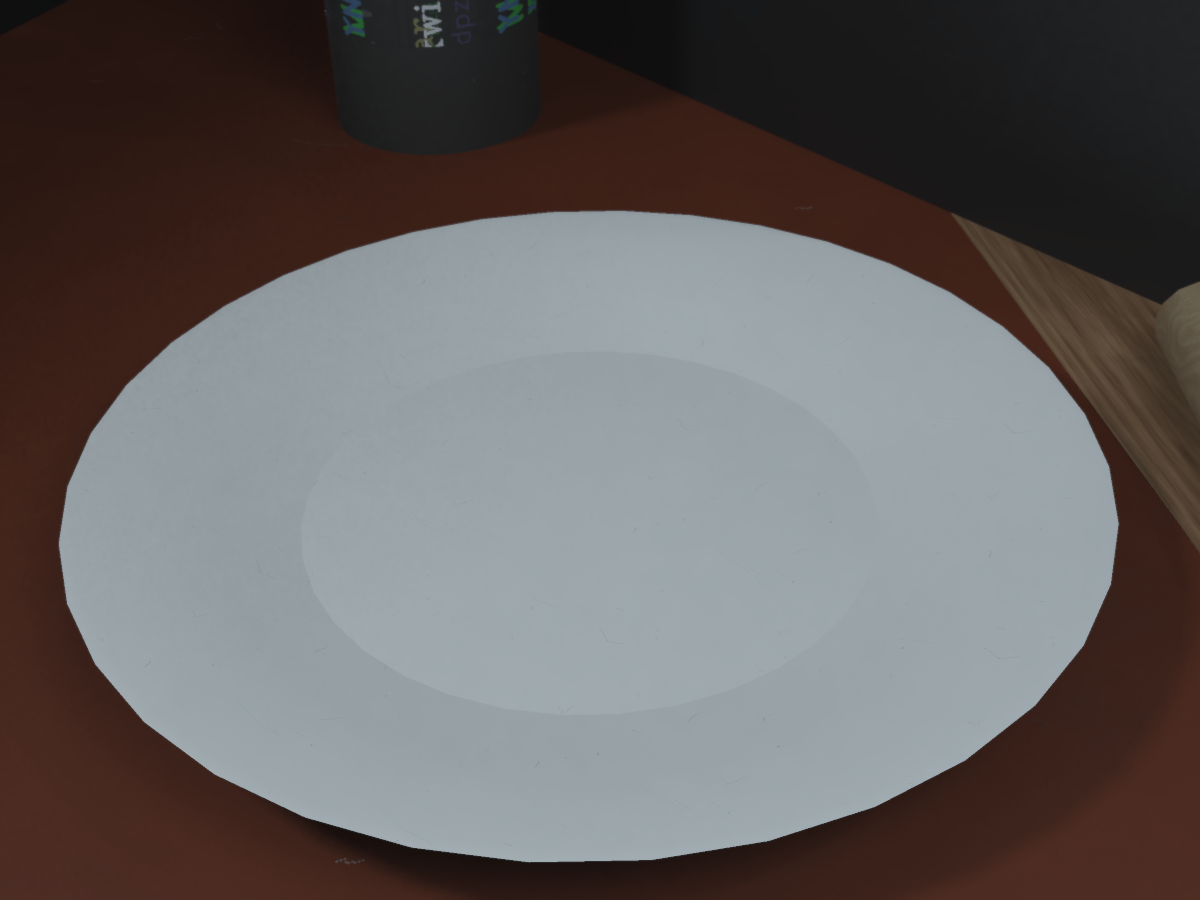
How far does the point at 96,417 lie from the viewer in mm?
418

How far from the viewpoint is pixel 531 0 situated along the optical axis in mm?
541

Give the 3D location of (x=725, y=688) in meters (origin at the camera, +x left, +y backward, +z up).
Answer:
(-0.027, -0.326, -0.051)

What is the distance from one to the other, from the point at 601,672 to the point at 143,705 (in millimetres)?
95

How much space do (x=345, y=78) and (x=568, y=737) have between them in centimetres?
31.3

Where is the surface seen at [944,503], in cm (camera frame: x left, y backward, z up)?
(-8.2, -36.7, -1.3)

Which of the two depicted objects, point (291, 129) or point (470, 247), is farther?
point (291, 129)

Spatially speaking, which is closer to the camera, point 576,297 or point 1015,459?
point 1015,459

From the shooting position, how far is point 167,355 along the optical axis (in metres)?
0.403

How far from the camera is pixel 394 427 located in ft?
1.327

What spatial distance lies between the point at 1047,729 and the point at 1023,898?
0.045 metres

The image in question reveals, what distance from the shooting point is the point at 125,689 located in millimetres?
304

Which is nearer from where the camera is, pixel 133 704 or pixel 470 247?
pixel 133 704

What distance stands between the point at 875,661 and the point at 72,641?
0.179 m

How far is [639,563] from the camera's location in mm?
359

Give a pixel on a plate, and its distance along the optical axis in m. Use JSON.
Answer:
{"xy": [588, 536], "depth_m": 0.367}

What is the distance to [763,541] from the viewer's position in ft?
1.196

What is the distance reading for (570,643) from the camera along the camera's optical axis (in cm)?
33.7
